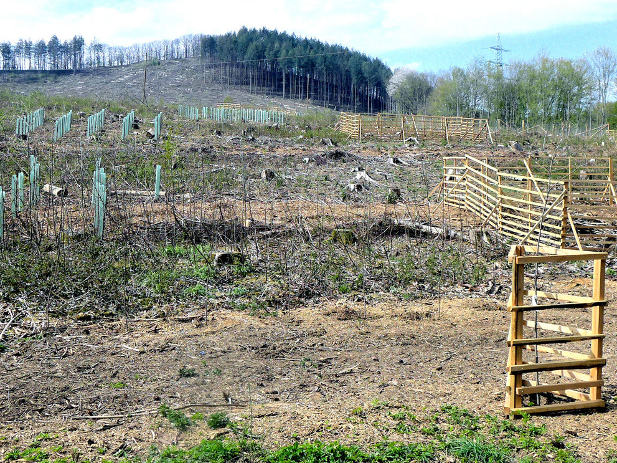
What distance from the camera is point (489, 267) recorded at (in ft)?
33.2

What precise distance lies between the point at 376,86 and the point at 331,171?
4267cm

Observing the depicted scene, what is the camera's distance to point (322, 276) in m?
8.83

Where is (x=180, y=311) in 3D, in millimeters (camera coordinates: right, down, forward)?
(-1500, 926, 7536)

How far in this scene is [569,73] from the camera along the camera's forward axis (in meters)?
45.6

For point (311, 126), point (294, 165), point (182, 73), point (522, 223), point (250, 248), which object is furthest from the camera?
point (182, 73)

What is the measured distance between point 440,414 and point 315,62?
63741 millimetres

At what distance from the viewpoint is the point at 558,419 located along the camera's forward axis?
463 cm

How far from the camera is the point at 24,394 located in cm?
505

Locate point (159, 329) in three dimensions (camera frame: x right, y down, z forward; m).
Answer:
(-1.60, 1.04, 6.91)

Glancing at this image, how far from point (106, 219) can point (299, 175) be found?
1043cm

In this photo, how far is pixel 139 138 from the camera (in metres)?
24.9

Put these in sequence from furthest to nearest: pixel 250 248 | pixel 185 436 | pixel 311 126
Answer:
pixel 311 126 > pixel 250 248 > pixel 185 436

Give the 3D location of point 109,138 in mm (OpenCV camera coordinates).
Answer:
(-7564, -3557, 24064)

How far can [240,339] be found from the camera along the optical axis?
658 centimetres

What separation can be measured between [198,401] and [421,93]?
53.7m

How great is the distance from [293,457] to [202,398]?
4.26 feet

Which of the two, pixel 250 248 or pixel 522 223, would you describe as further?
pixel 522 223

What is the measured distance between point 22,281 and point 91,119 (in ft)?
65.7

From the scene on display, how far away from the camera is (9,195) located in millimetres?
13428

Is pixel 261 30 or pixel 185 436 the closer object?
pixel 185 436

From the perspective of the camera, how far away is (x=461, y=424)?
14.6ft

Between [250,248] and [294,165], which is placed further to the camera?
[294,165]
